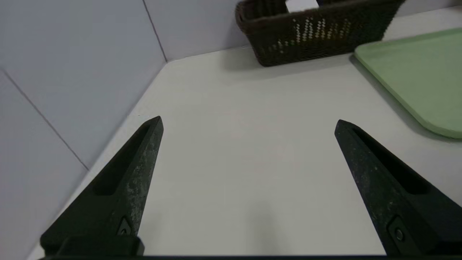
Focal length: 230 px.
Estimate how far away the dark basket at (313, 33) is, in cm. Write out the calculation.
Actual size ≈ 25.3 cm
Edges: (244, 33), (384, 33)
Apparent size = 384 - 244 = 140 px
Distance = focal length * actual size / apparent size = 230 * 25.3 / 140 = 41.6 cm
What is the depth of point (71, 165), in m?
0.30
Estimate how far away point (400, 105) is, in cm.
28.7
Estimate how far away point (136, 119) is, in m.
0.41
